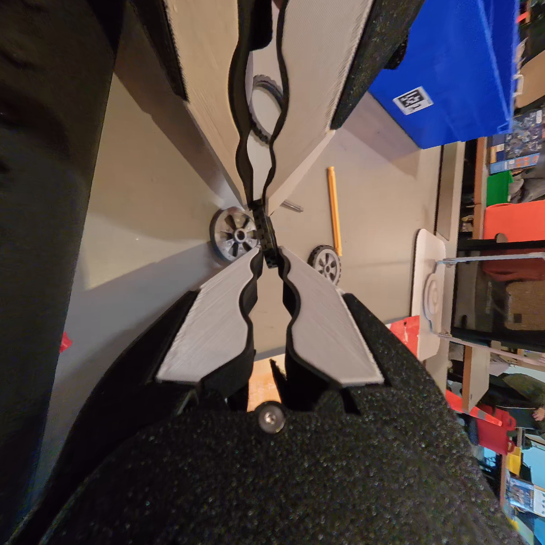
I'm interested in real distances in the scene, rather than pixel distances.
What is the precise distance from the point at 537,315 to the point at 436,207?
0.972 m

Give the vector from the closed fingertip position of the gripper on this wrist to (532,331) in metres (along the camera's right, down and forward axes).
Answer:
(1.080, 0.262, 0.798)

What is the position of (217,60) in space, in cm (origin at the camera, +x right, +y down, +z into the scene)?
(-1.9, -7.5, 8.1)

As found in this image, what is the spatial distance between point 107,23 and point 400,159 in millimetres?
347

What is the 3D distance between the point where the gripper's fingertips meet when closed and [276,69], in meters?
0.146

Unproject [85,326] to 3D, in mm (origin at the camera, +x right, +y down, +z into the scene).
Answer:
(-89, 25, 108)

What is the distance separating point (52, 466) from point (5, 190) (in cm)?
11.7

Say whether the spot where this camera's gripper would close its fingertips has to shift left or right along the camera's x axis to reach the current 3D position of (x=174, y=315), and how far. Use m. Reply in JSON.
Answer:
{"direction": "left", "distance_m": 0.037}

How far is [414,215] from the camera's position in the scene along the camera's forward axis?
0.368 meters

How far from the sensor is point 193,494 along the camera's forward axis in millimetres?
41

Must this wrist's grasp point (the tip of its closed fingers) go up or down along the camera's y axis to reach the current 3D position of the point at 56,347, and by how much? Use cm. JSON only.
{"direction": "down", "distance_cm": 4.5}

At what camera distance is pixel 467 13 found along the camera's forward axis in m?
0.170

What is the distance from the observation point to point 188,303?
89mm

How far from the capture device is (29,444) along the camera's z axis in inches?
3.41

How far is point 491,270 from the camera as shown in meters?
1.101

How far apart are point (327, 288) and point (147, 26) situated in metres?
0.113

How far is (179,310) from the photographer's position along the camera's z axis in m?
0.086

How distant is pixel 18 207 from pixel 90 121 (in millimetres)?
46

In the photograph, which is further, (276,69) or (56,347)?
(276,69)

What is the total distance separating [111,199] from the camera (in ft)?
0.372

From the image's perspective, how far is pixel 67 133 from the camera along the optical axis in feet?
0.295

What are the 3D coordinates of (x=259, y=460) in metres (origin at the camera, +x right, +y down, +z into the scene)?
(-0.002, 0.037, 0.045)

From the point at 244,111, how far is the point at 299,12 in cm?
4.3

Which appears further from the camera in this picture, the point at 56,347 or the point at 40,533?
the point at 56,347

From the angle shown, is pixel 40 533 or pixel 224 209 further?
pixel 224 209

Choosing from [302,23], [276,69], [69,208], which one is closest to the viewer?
[302,23]

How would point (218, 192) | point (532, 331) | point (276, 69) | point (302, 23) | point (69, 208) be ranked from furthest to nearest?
point (532, 331) > point (276, 69) > point (218, 192) > point (69, 208) > point (302, 23)
